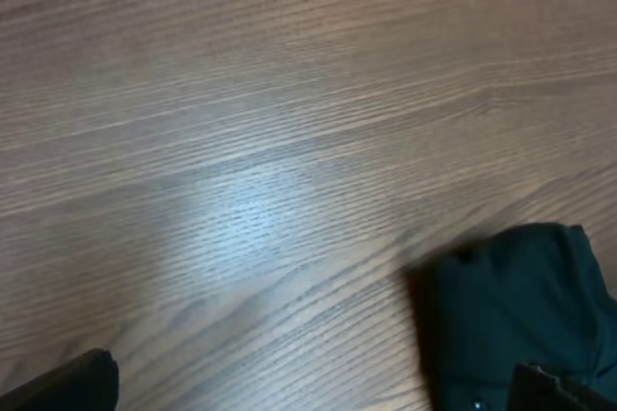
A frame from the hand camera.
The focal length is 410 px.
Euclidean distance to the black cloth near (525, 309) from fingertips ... 28.0 centimetres
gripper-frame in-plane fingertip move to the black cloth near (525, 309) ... 16.5 centimetres to the right; 12.6 centimetres down
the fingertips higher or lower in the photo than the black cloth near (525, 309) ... lower
